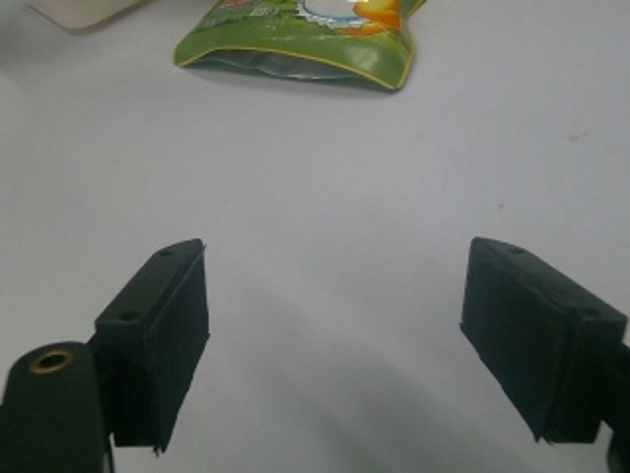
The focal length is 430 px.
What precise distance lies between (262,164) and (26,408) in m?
0.153

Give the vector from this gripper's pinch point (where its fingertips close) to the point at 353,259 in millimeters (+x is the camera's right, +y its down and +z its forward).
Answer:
(10, 2, 46)

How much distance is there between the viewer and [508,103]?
197 mm

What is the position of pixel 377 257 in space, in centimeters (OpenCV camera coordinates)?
(2.2, 0.8, 15.7)

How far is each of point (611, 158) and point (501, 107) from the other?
0.050 metres

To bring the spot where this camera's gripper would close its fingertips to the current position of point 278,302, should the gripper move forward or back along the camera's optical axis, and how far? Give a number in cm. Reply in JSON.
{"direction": "forward", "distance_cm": 3.9}

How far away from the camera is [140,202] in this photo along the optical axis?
19.2cm

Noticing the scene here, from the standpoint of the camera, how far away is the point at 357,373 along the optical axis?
0.437 ft

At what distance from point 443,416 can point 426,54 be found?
0.184 metres

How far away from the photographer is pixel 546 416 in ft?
0.238

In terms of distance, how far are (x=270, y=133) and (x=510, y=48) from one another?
0.431 ft

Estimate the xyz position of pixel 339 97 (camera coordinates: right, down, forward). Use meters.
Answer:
(0.012, -0.070, 0.217)

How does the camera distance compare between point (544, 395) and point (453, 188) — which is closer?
point (544, 395)

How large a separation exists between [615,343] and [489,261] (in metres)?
0.027

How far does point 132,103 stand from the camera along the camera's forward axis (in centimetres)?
24.2

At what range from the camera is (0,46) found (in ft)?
1.027

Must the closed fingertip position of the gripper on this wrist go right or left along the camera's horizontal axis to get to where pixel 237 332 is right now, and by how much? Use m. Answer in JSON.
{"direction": "left", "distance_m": 0.031}

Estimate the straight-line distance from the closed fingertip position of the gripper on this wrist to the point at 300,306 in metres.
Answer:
0.042

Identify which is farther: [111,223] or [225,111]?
[225,111]

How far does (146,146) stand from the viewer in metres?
0.216

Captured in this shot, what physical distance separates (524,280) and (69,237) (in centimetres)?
18.1

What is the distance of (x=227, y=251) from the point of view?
168mm

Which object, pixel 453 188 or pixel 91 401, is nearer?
pixel 91 401

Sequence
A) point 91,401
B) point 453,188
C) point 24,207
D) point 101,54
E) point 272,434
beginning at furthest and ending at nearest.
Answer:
1. point 101,54
2. point 24,207
3. point 453,188
4. point 272,434
5. point 91,401

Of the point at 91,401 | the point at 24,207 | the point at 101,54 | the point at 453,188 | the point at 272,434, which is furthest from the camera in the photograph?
the point at 101,54

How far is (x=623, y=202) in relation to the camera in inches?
6.22

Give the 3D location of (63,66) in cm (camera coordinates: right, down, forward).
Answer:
(-17.1, -11.6, 28.2)
